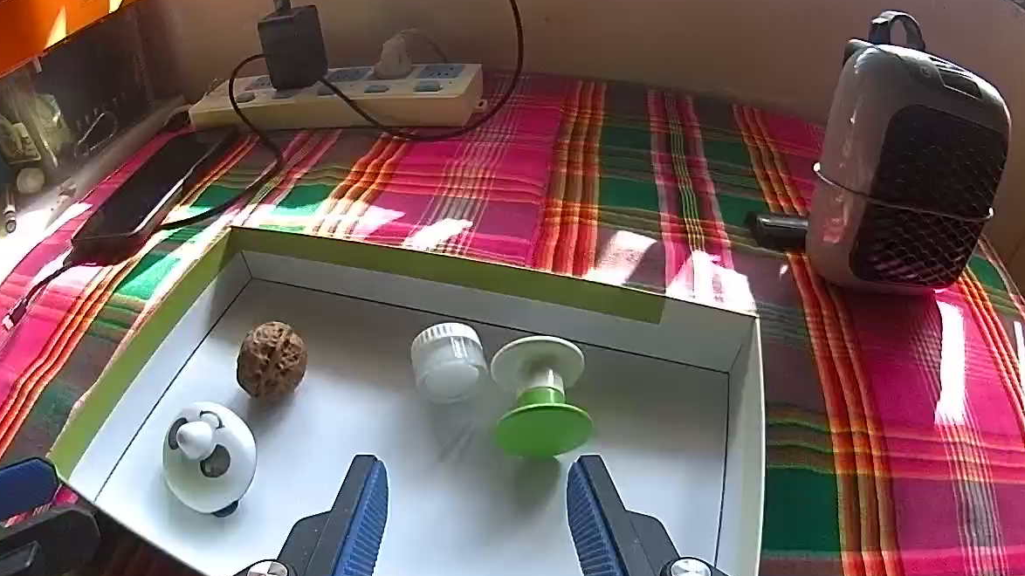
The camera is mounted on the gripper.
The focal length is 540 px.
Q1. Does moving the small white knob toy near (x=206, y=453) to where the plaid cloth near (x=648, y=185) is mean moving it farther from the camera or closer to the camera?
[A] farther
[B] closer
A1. [A] farther

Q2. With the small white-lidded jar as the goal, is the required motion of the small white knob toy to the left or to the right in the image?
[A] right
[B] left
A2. [A] right

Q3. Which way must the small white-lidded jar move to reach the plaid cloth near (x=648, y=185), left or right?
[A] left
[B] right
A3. [B] right

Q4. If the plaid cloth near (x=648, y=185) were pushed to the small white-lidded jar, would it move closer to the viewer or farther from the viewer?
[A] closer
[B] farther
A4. [A] closer

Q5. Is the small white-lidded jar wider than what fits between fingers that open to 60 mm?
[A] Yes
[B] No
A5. [B] No

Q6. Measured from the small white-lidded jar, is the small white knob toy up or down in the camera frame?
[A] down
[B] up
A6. [A] down

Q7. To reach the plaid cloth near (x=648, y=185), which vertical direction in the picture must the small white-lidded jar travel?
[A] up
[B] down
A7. [A] up

